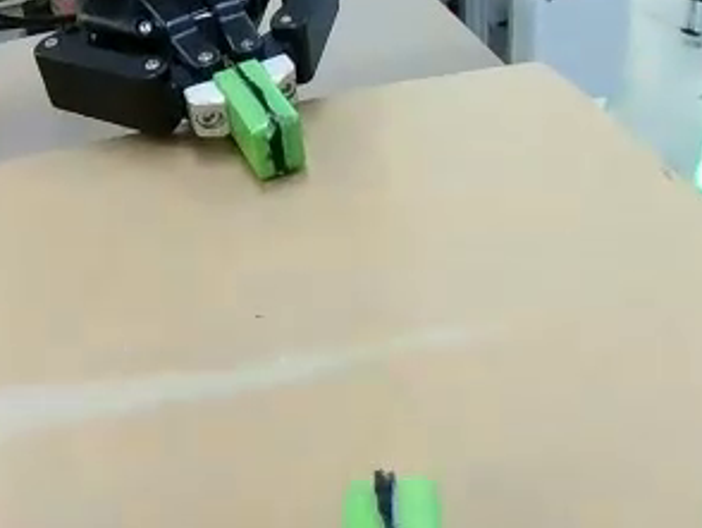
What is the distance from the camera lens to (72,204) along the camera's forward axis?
0.279m

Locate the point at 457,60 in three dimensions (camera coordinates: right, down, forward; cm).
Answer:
(7.9, -14.9, 62.0)

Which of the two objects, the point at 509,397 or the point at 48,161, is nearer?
the point at 509,397

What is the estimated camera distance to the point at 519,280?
0.741 feet

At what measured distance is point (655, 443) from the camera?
6.69 inches

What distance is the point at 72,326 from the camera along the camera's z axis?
0.227 m

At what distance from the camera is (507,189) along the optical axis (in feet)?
0.878

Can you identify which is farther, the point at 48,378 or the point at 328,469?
the point at 48,378

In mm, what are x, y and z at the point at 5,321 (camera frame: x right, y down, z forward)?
(-97, 16, 231)

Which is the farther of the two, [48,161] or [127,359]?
[48,161]

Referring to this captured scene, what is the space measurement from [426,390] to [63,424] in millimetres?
86

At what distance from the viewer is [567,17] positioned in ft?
6.549

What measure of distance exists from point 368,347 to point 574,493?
70 millimetres

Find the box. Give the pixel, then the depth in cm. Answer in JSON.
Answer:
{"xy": [266, 342], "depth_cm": 21.7}

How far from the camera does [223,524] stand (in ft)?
0.528

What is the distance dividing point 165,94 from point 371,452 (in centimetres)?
16.9

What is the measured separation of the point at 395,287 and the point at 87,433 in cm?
9.0

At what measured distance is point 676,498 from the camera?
158 mm
